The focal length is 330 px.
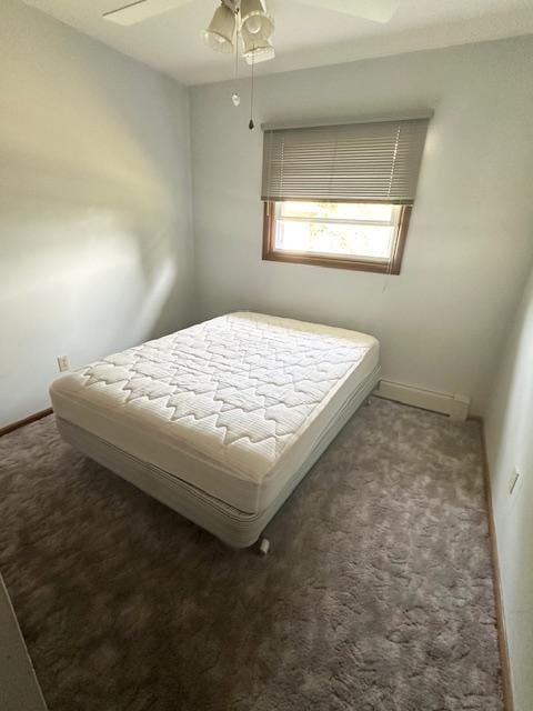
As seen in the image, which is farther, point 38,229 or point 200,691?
point 38,229

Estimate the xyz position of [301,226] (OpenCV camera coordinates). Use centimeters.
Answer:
(30, -112, 285)

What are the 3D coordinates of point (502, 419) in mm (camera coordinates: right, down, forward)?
(1350, 365, 1883)

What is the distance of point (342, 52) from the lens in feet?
7.07

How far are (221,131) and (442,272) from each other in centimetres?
218

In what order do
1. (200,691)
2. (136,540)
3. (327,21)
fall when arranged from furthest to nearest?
(327,21)
(136,540)
(200,691)

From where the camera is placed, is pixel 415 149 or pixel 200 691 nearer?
pixel 200 691

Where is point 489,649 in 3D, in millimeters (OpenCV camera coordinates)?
(767, 1012, 1134)

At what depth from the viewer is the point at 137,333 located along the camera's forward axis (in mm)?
2979

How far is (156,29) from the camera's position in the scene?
1980mm

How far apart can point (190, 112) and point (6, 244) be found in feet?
6.52

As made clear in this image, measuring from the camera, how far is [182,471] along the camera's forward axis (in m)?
1.32

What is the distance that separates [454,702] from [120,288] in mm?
2954

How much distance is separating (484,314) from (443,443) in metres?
0.94

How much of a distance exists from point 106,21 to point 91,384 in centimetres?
210

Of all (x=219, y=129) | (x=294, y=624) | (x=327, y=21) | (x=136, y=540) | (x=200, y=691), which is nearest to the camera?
(x=200, y=691)

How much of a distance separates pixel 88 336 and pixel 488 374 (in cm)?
301

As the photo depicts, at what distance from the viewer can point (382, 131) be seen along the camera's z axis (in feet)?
7.32

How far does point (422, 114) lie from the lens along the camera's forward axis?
2098 mm

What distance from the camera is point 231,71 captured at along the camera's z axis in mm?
2516

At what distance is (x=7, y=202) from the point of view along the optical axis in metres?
1.93

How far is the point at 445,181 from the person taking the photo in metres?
2.19
